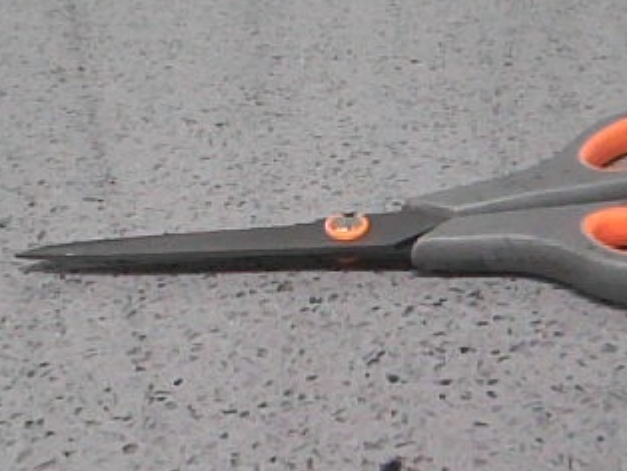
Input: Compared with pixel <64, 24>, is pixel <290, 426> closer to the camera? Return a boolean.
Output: true
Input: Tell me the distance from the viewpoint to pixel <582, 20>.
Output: 34.5 centimetres
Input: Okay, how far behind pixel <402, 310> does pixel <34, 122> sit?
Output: 10.1 centimetres
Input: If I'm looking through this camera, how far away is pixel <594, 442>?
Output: 17.9 centimetres
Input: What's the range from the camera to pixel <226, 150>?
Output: 29.0 centimetres
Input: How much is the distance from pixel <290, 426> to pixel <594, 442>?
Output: 5.8 centimetres
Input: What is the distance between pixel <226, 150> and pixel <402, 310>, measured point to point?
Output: 9.5 centimetres
